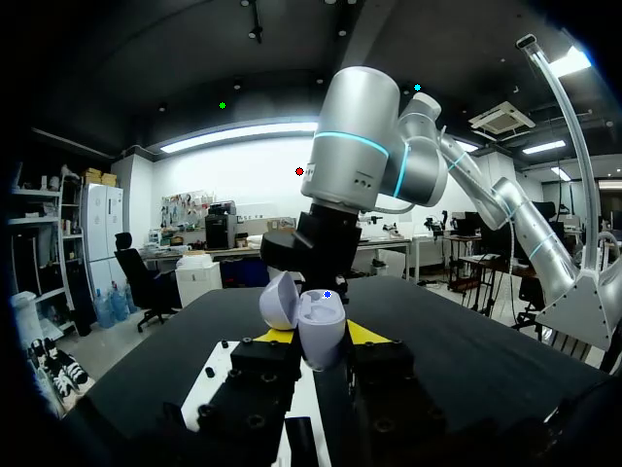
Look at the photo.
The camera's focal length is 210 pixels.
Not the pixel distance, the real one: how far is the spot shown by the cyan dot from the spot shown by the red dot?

around 2.44 m

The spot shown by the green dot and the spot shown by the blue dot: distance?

around 3.56 m

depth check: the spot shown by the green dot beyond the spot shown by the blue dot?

yes

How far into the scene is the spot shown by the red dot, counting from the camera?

around 3.05 m

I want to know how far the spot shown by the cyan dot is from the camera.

around 2.30 m

